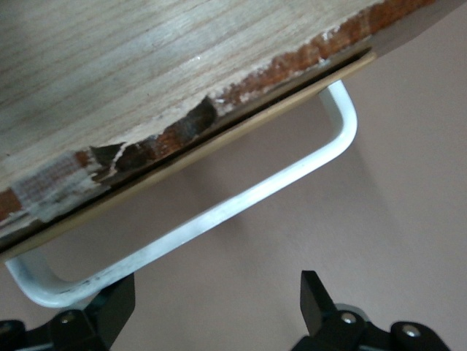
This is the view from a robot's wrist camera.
- Tell me which way, left or right, the TCP should go for the handle.
[A] right [B] left
- [B] left
- How far does the camera sit from the handle?
[A] 1 inch [B] 2 inches [C] 3 inches [D] 5 inches
- [D] 5 inches
